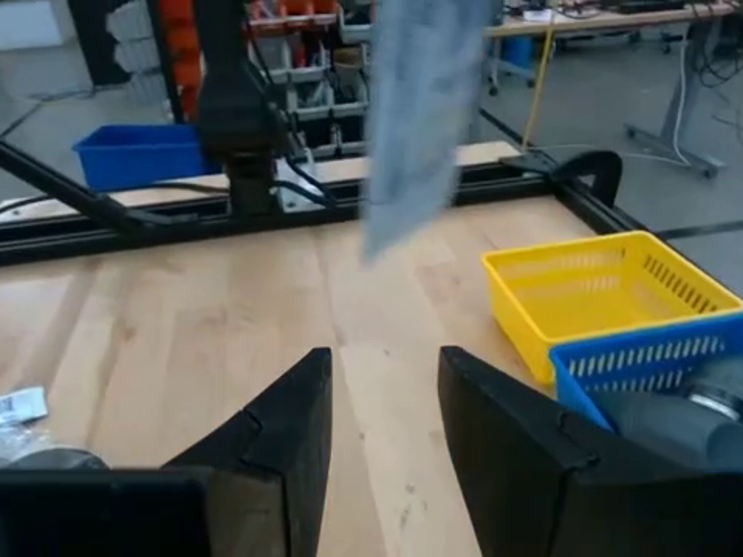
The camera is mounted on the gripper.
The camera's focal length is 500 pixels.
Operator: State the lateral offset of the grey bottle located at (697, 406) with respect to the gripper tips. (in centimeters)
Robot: Right by 16.8 cm
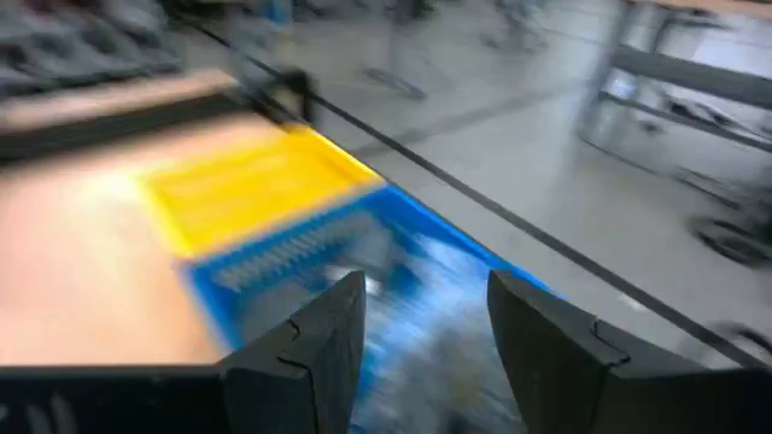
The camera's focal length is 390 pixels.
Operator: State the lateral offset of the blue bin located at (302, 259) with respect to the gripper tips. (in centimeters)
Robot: Left by 7.1 cm
